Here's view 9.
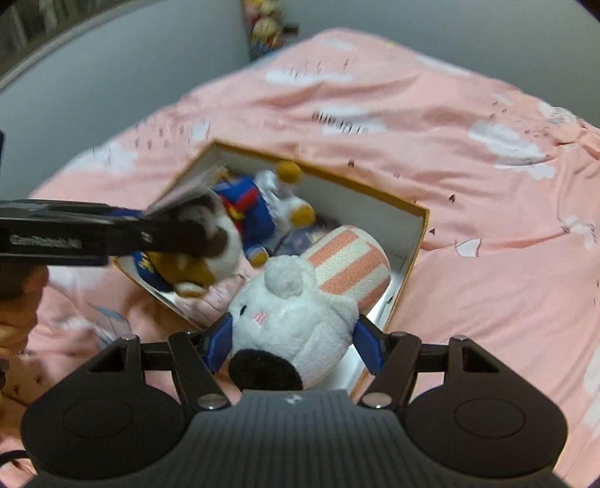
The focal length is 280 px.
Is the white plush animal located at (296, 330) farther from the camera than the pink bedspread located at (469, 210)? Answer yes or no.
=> No
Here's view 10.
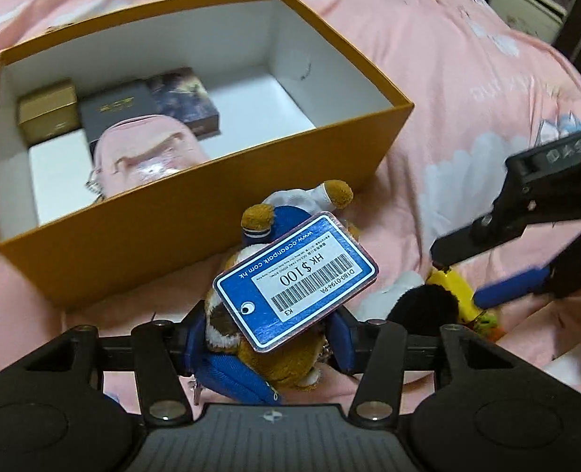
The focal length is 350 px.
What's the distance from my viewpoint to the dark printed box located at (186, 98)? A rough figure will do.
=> 32 cm
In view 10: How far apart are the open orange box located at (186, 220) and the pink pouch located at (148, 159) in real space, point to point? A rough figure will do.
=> 7 cm
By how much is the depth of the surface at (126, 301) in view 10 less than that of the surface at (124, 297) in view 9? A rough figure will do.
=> 9 cm
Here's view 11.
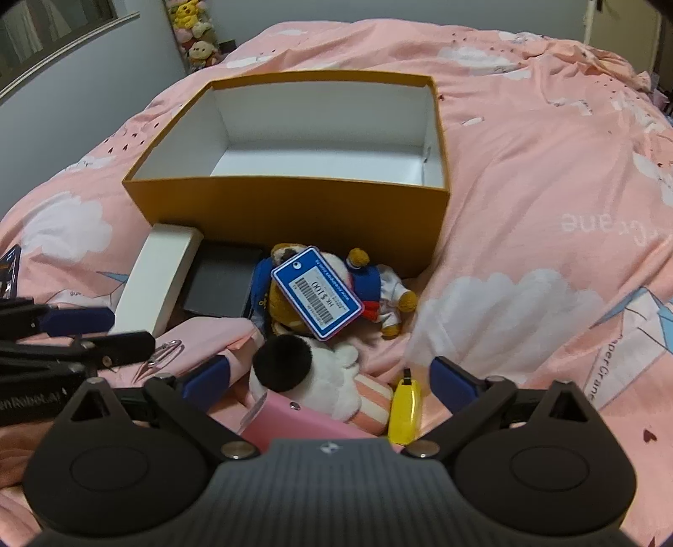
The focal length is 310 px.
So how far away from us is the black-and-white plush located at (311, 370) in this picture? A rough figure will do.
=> 19 cm
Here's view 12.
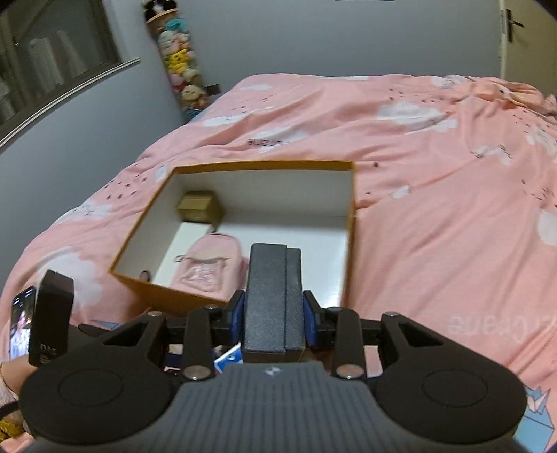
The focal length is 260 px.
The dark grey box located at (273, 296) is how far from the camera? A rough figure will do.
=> 12 cm
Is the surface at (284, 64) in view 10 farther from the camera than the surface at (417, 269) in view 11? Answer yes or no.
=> Yes
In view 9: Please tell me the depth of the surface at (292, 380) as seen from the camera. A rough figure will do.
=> 11 cm
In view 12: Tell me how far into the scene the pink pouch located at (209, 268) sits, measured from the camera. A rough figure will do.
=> 33 cm
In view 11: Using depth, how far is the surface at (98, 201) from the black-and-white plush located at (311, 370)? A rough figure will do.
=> 31 cm
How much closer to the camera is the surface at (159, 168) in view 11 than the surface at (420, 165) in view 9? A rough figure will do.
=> 14 cm
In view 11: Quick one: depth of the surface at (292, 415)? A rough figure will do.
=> 16 cm
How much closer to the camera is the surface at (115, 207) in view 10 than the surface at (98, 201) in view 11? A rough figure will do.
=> 12 cm
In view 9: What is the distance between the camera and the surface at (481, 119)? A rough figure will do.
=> 48 cm
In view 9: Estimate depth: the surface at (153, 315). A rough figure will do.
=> 35 cm
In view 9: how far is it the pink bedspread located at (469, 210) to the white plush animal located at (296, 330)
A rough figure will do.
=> 39 cm
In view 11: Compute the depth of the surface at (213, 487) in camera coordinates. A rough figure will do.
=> 4 cm
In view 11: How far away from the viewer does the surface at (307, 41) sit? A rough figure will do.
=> 63 cm
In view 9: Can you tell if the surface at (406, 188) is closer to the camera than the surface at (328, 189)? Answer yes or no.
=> No
